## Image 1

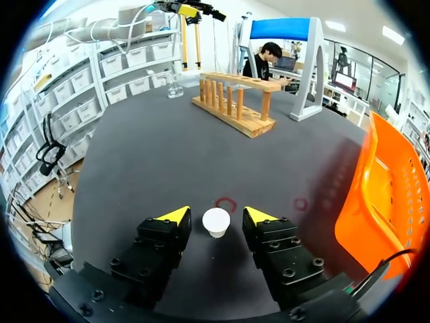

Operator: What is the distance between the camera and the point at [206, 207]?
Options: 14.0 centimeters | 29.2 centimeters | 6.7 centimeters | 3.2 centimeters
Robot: 14.0 centimeters
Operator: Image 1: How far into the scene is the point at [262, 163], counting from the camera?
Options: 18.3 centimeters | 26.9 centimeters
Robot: 18.3 centimeters
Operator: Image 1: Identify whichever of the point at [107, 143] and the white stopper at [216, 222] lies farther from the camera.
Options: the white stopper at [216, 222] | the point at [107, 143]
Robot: the point at [107, 143]
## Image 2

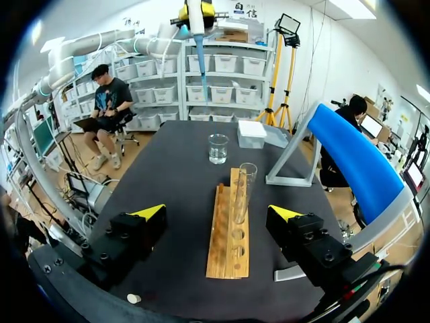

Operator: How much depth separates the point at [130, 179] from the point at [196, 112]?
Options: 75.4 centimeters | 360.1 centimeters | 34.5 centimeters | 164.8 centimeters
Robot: 164.8 centimeters
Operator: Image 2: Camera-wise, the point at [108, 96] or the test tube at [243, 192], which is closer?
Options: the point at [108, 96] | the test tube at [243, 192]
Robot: the test tube at [243, 192]
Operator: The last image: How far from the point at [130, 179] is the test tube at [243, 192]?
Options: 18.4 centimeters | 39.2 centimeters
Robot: 39.2 centimeters
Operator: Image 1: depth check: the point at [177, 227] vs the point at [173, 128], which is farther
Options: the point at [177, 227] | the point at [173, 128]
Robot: the point at [173, 128]
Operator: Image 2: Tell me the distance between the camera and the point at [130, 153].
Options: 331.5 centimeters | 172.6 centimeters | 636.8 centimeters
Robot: 172.6 centimeters
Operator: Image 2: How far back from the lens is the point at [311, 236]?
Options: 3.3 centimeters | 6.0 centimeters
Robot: 6.0 centimeters
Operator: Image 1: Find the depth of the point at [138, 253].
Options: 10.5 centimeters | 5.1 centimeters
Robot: 5.1 centimeters
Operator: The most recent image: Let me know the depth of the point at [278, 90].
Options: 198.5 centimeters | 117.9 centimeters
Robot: 198.5 centimeters
